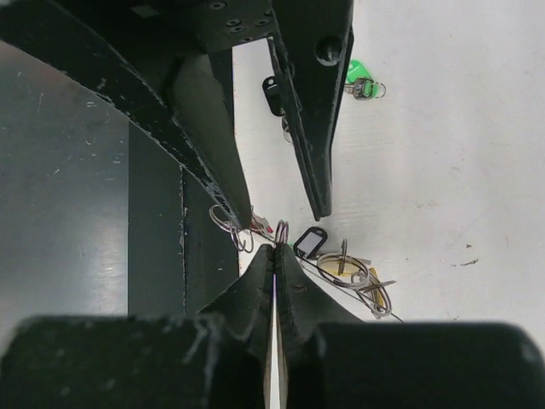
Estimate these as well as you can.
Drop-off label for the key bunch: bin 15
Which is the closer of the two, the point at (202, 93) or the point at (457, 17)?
That would be the point at (202, 93).
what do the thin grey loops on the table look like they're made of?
Metal wire
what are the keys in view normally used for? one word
Unlocking
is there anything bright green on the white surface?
Yes, near the top.
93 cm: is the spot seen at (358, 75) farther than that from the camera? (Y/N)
N.
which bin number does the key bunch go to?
The key bunch goes to bin 15.
